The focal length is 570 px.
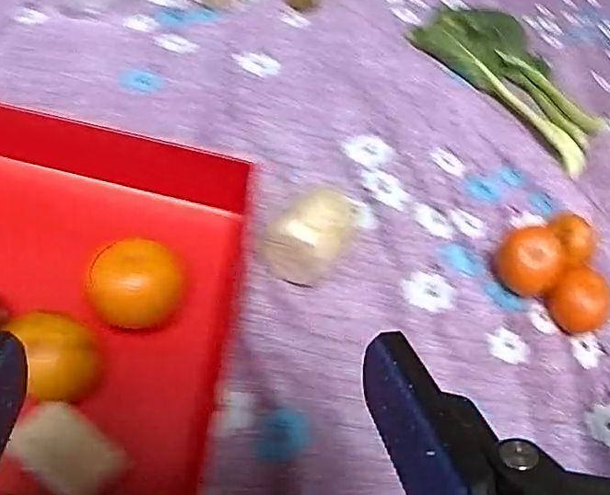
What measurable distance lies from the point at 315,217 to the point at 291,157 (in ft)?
0.254

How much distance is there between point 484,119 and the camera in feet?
1.172

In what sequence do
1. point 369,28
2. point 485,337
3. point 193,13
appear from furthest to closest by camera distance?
point 369,28, point 193,13, point 485,337

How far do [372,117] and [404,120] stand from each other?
0.023 meters

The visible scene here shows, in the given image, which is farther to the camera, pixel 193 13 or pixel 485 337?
pixel 193 13

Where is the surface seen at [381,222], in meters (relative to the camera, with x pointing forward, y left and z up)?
(0.283, -0.039, 0.012)

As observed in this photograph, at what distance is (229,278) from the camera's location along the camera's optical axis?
0.757 feet

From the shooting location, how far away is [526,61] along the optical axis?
410mm

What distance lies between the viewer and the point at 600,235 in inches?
12.47

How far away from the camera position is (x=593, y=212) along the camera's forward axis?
1.074 feet

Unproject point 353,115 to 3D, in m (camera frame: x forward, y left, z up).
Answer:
(0.332, -0.030, 0.078)

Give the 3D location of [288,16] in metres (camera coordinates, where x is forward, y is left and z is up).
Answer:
(0.393, 0.008, 0.169)

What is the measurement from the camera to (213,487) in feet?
0.606

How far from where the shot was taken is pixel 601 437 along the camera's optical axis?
233 mm

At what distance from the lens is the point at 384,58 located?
1.250 feet

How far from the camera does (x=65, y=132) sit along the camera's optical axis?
0.227m

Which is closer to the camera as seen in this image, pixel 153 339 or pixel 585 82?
pixel 153 339

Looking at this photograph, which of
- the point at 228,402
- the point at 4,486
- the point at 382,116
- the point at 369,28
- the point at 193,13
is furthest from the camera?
the point at 369,28

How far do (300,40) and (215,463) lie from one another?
0.949 feet

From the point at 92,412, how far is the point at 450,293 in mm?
167

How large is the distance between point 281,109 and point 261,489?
213 millimetres

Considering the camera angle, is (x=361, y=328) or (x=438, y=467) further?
(x=361, y=328)

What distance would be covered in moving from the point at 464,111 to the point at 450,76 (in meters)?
0.038
